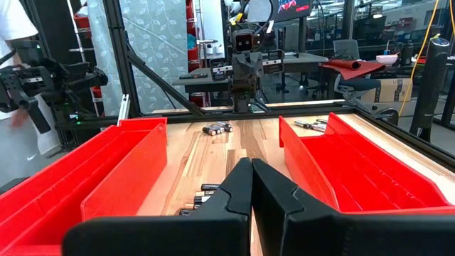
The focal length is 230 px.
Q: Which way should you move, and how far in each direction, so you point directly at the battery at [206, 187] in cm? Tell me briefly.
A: Slide 5.5 centimeters left and 17.9 centimeters down.
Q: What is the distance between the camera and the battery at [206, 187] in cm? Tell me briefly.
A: Close to 39.6 centimeters.
